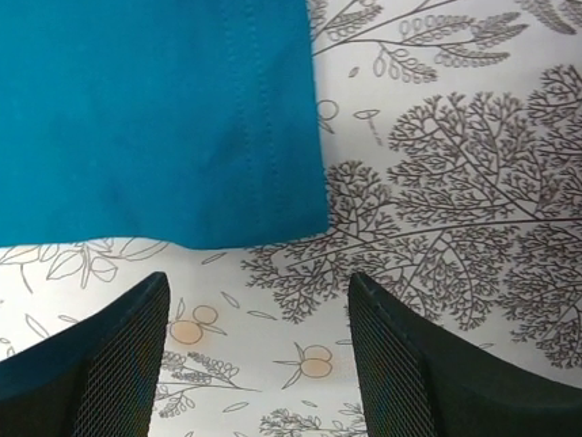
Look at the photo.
Prompt: Point 417,258 is less than 13 centimetres from camera, true? (Y/N)
Response: N

Prompt: how much further back is point 56,243 compared to point 285,10
No need to be exact. Say it as you would aloud.
Response: four centimetres

Prompt: Tell me the distance between the camera and point 277,60. No need to be exact. Say it as you would aloud.
Response: fourteen centimetres

Prompt: Point 22,380 is less than 10 centimetres from camera, true? (Y/N)
Response: Y

Prompt: Work out how far point 22,380 is from point 277,60. No need to be exact. Say it as you would aloud.
Response: ten centimetres

Prompt: Where along the depth axis is point 34,258, counting from the camera? No need to be exact. Say it as you would aloud.
Response: eighteen centimetres

Prompt: camera to point 34,212 distance pls
No need to be exact. Say it as you would aloud.
Response: seventeen centimetres

